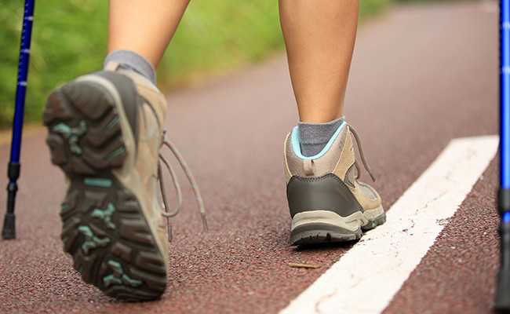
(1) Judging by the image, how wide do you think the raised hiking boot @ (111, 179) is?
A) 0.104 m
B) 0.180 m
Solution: A) 0.104 m
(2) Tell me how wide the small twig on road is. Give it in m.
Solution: 0.005 m
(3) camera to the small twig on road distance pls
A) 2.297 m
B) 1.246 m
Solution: B) 1.246 m
